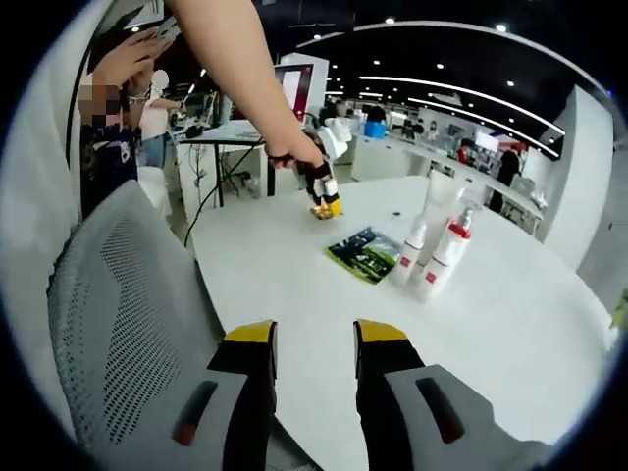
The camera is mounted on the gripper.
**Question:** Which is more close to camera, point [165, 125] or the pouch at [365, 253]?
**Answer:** The pouch at [365, 253]

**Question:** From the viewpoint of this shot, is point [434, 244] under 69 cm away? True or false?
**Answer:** True

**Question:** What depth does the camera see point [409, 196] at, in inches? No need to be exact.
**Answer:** ~28 in

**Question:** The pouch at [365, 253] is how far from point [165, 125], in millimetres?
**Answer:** ~2235 mm

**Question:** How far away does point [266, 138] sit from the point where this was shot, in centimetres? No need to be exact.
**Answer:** ~29 cm

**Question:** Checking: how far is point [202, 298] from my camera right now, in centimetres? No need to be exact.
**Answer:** ~26 cm

